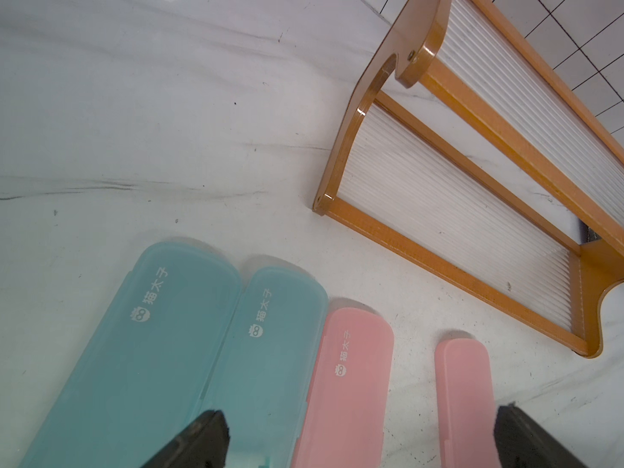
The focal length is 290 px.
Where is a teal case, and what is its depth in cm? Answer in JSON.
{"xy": [260, 381], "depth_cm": 22.2}
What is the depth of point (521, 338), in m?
0.420
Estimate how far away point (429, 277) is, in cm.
35.8
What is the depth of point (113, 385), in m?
0.180
